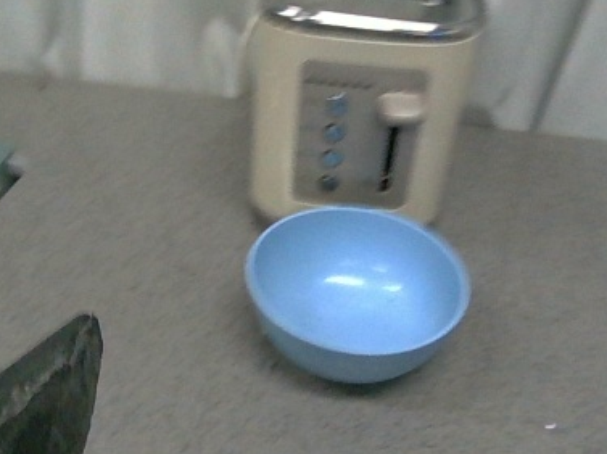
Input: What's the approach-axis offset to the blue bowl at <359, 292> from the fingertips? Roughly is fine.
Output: 11 inches
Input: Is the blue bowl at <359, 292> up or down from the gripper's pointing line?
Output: down
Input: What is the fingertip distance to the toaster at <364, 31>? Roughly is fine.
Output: 13 inches
